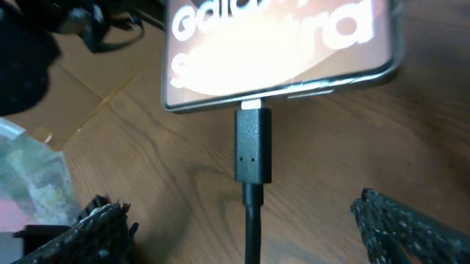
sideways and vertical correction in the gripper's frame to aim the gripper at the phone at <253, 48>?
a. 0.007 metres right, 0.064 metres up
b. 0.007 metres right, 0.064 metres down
a
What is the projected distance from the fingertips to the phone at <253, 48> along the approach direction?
0.005 metres
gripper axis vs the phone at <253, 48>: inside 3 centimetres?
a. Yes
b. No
b
